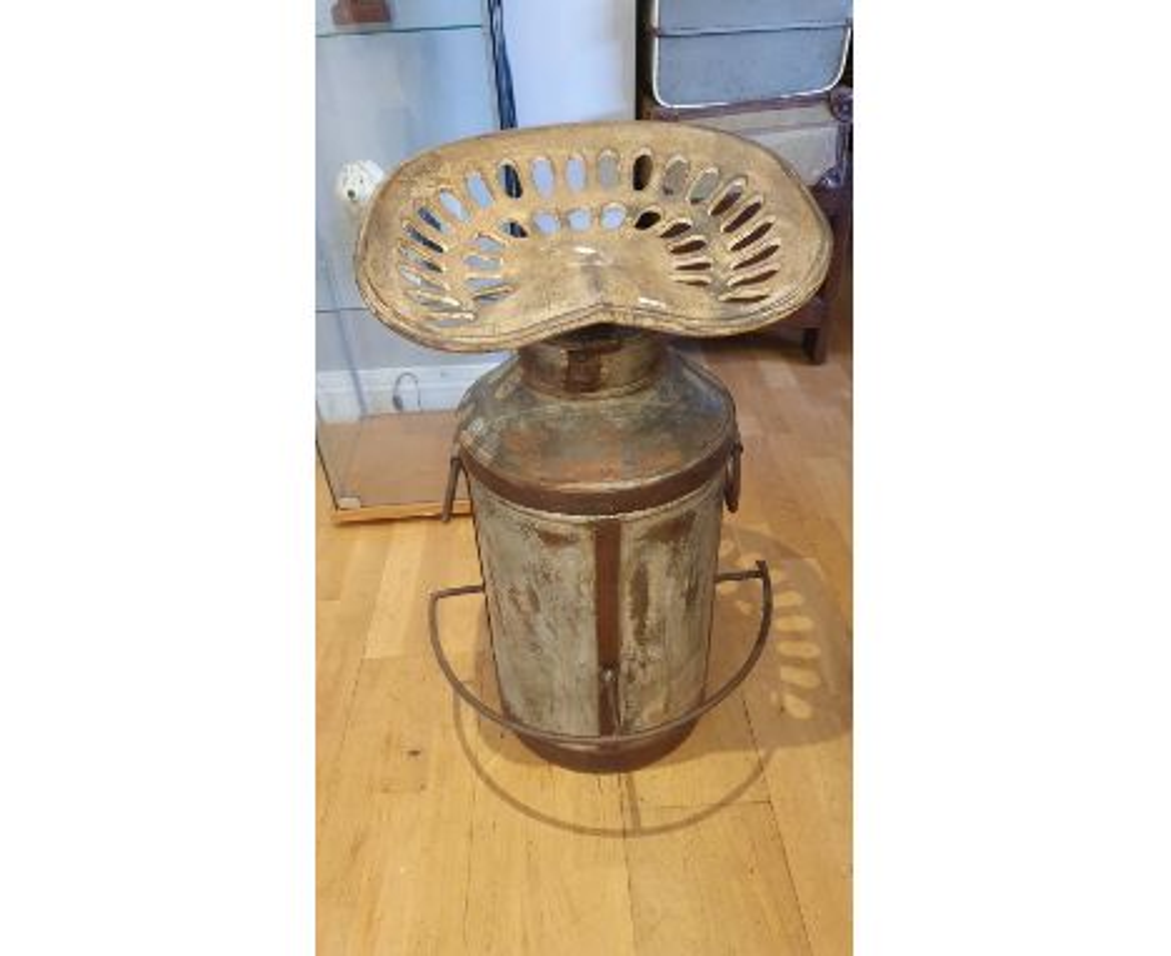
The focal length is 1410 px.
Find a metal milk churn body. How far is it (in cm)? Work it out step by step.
Pixel: (599, 534)
Edges: (599, 334), (604, 764)
Apparent span = √((604 − 599)² + (764 − 334)²) = 430 px
Actual span ≈ 45.5 cm
Distance from the camera = focal length × actual span ÷ apparent span = 1410 × 45.5 ÷ 430 = 149.2 cm
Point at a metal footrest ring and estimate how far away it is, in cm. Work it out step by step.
Pixel: (606, 737)
Edges: (454, 689), (759, 656)
Apparent span = √((759 − 454)² + (689 − 656)²) = 307 px
Actual span ≈ 33.8 cm
Distance from the camera = focal length × actual span ÷ apparent span = 1410 × 33.8 ÷ 307 = 155.2 cm
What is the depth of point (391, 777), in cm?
176.8
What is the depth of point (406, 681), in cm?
191.1
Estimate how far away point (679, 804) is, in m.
1.72
